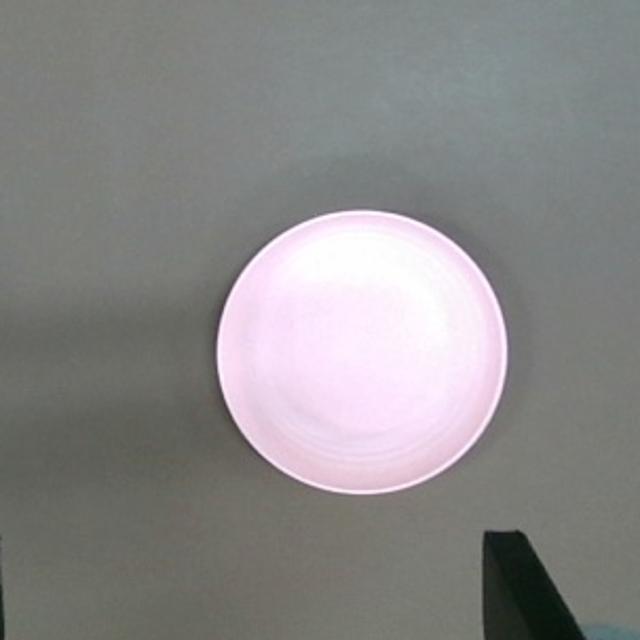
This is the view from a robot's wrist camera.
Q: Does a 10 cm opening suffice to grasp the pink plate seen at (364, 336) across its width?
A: nope
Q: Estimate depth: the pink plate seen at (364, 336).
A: ~57.8 cm
